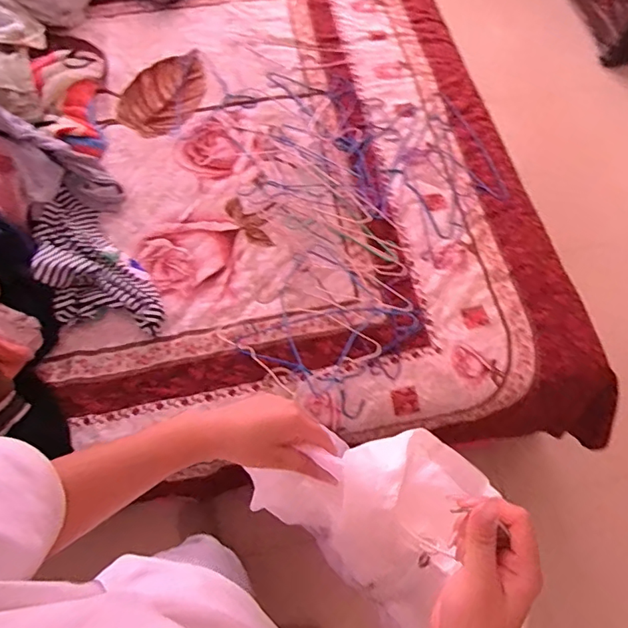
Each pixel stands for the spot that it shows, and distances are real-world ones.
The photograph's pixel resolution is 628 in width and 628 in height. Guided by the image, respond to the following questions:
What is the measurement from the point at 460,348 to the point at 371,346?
0.670ft

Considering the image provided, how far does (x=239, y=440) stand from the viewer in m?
0.475

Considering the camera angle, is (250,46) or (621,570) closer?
(250,46)

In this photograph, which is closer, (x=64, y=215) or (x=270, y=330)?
(x=270, y=330)

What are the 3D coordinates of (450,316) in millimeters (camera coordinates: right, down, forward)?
(321, 5, 1189)

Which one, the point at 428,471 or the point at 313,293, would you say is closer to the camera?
the point at 428,471

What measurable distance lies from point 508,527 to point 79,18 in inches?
77.56

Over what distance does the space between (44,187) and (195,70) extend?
0.610 metres

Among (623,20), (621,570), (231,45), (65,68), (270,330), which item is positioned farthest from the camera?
(623,20)

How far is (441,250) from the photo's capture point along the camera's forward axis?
4.196 ft

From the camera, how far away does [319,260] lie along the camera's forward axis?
124.9cm

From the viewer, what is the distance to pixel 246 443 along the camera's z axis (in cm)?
47.8

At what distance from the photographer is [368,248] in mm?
1291

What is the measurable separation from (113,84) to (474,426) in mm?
1450

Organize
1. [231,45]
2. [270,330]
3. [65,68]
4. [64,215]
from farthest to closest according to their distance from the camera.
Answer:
[231,45], [65,68], [64,215], [270,330]

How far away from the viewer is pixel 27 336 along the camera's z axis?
1.113 meters

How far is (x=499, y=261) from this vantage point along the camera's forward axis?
1.261 meters

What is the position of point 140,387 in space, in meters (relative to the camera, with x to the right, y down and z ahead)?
(-0.391, 0.166, 1.141)

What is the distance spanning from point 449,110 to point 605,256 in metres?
1.034

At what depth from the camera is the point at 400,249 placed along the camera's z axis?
1.285m

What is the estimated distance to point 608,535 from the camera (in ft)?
6.323

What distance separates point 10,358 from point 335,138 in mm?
993

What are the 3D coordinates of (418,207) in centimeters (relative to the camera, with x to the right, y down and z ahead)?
(27.9, -28.4, 134.5)
